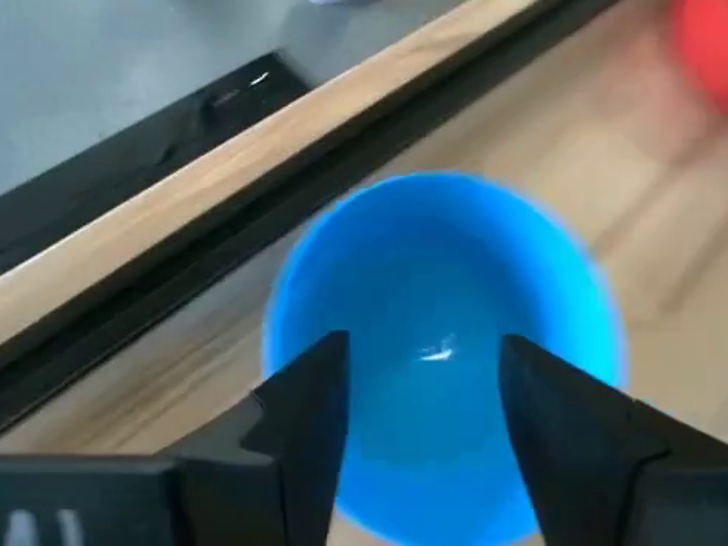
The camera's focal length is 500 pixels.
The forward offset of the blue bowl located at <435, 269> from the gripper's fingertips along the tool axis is 2.6 inches.
